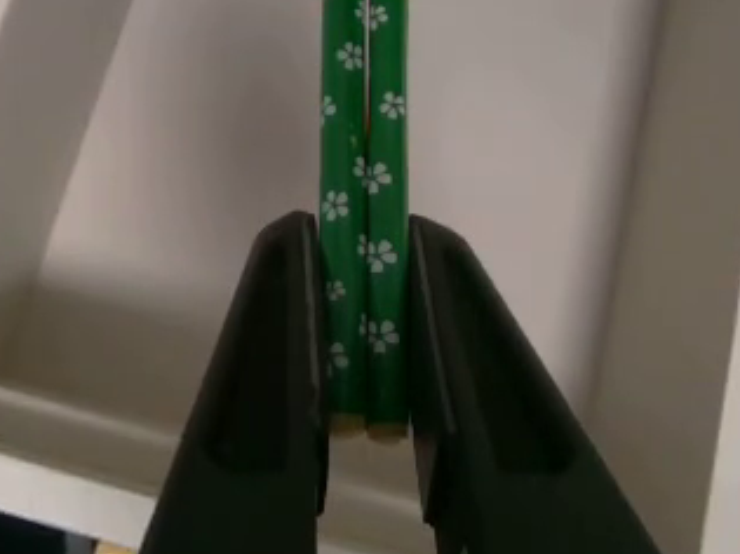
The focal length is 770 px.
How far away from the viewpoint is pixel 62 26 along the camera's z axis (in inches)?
15.03

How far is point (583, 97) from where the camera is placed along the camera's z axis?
1.599 ft

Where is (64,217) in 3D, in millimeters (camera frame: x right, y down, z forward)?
(-178, -35, 436)

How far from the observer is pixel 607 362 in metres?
0.436

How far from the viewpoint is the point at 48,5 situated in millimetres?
363

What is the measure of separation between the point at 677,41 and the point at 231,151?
265mm

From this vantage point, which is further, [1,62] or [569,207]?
[569,207]

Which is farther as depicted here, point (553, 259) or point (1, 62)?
point (553, 259)

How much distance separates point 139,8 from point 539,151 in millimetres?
258

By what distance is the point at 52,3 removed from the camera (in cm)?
36.7

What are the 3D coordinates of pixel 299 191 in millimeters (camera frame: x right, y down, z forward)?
(-43, -52, 463)

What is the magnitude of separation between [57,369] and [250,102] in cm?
19.2

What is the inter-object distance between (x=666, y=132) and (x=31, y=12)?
335mm

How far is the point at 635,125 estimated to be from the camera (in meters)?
0.484

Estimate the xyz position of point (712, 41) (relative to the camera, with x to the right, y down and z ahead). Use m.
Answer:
(0.173, -0.120, 0.406)

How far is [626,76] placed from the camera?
0.491 meters

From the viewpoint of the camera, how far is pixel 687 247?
376 millimetres

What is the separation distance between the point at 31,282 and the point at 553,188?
1.020 ft

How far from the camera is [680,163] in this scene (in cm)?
41.0
